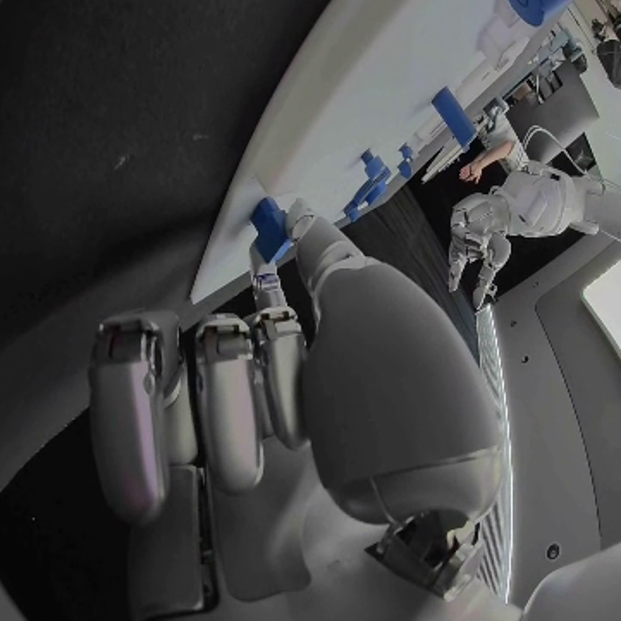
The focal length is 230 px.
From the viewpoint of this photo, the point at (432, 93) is 120 mm away.
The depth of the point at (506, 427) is 1297 mm.
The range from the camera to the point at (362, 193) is 270 mm.
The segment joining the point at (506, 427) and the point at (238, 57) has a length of 2113 mm.
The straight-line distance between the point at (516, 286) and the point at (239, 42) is 3898 mm.
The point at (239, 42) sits 45 mm from the camera.
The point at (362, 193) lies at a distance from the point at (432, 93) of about 152 mm.
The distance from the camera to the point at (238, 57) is 49 mm.
